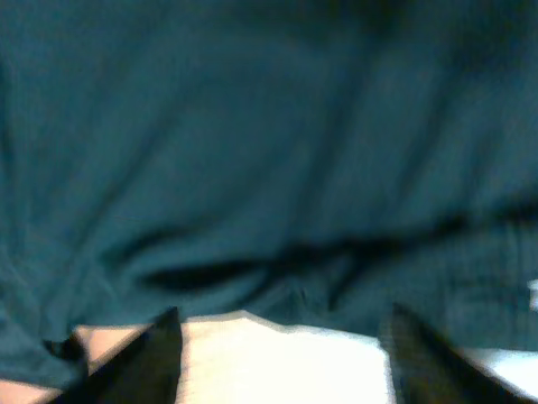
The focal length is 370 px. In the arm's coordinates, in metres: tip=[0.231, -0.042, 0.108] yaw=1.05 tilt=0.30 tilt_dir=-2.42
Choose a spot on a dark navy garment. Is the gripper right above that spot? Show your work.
Dark navy garment: pixel (311, 162)
Spot straight below the gripper: (343, 196)
Error right in the picture ≈ -0.019 m
Error up in the picture ≈ 0.018 m
Picture right, in the arm's axes = (cos(yaw), sin(yaw)) = (cos(1.05), sin(1.05)) = (0.498, 0.867)
Picture up, in the arm's axes = (-sin(yaw), cos(yaw)) = (-0.867, 0.498)
Move = error right × picture right + error up × picture up = -0.019 × (0.498, 0.867) + 0.018 × (-0.867, 0.498) = (-0.025, -0.008) m
Target = tip + move = (0.231, -0.042) + (-0.025, -0.008) = (0.206, -0.050) m
Distance to move = √((-0.025)² + (-0.008)²) = 0.026 m
Lined up (within 0.02 m)? 0.026 ≥ 0.02, so no
